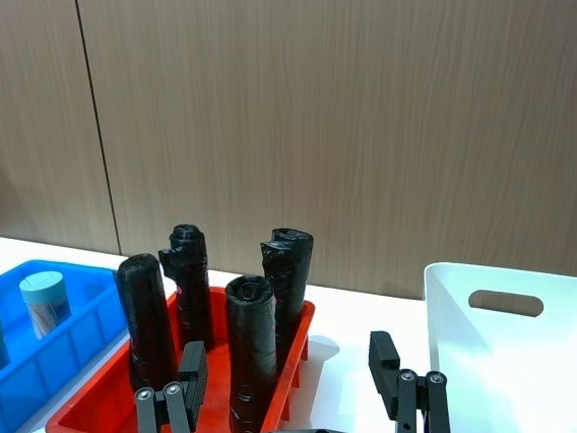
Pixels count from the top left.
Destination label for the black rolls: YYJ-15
Prompt: I'd like the distance from the camera to point (123,371). (in centimeters) Leave out the unit.
Response: 38.7

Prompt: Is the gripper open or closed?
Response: Open

Prompt: is point (89,300) closer than 100 centimeters to the camera
True or false?
Response: true

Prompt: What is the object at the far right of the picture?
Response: It is a white plastic bin with a handle cutout.

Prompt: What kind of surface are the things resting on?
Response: A white tabletop

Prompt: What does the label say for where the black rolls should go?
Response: The label for the black rolls says YYJ-15.

Prompt: depth of point (495,222) relative to point (188,268), how much more
(in centimeters) Leave out the unit.
Response: 9.7

Prompt: Let me know the depth of the spot at pixel (42,293). (in centimeters) Leave out the unit.
Response: 48.0

